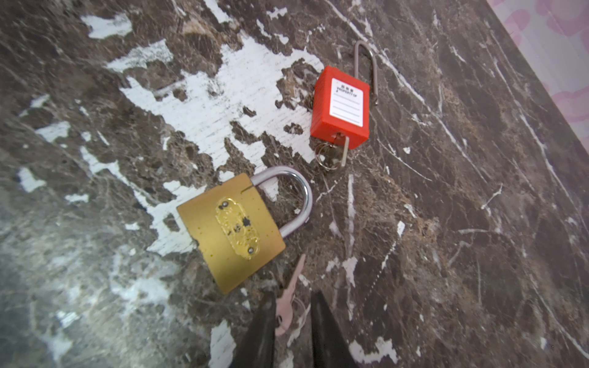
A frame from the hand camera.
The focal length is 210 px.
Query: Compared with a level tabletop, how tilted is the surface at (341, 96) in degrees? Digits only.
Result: 1
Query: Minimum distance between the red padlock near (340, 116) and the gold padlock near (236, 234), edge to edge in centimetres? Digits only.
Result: 3
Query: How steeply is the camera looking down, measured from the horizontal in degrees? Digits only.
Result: 65
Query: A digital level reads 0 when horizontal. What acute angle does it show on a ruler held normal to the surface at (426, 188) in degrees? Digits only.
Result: 90
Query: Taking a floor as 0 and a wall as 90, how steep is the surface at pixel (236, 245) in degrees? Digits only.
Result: 5
